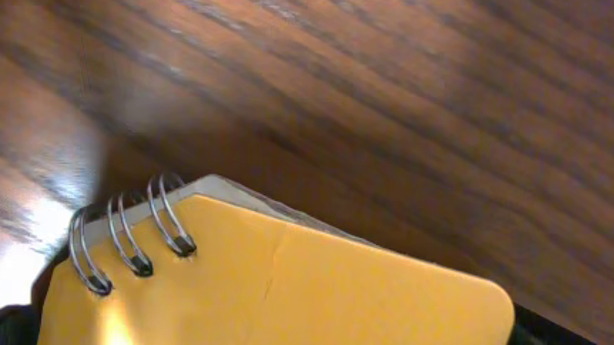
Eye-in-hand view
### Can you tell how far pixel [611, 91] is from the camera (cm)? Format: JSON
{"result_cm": 9.6}

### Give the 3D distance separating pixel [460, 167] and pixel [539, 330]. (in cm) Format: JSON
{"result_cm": 3.2}

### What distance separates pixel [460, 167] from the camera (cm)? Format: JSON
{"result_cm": 9.6}

